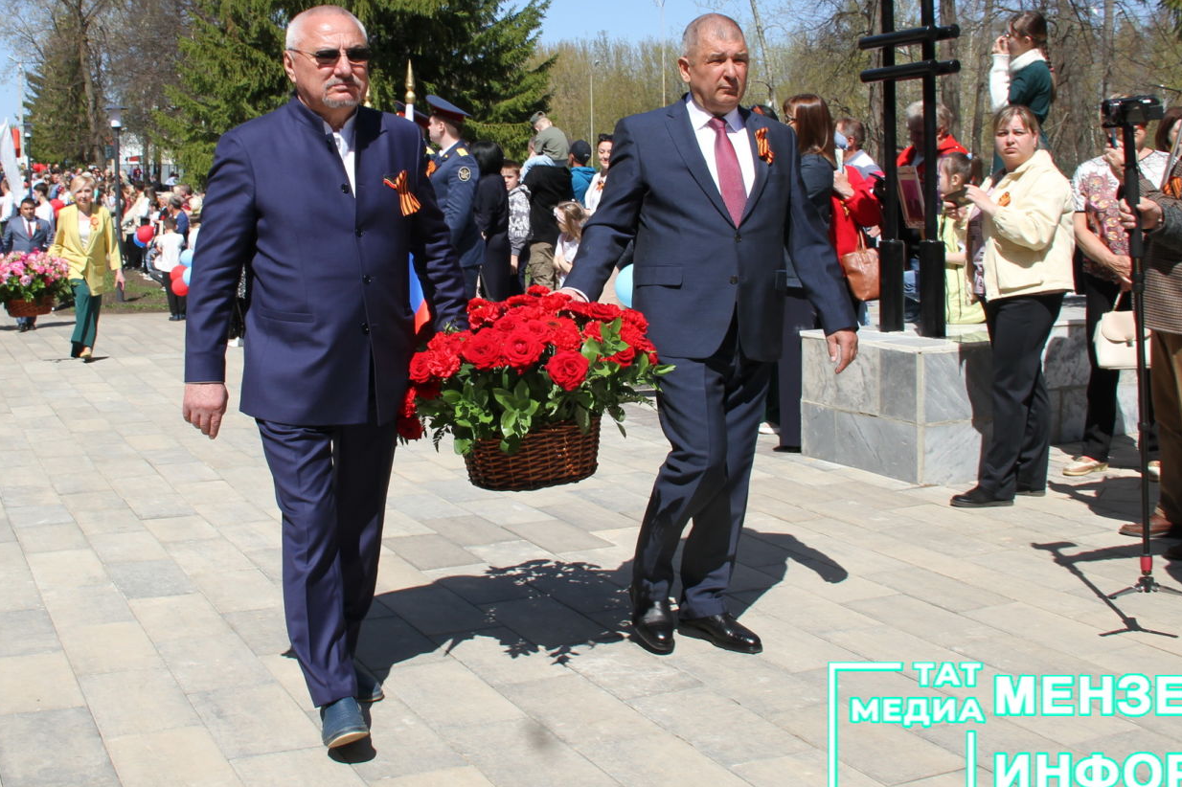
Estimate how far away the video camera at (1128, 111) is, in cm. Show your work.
Edge pixels: (1100, 114), (1164, 107)
True span ~ 23.8 cm
Span in pixels = sqrt((1164 - 1100)**2 + (114 - 107)**2) = 64 px
Focal length ~ 1330 px
Distance = focal length * true span / span in pixels = 1330 * 23.8 / 64 = 494.6 cm
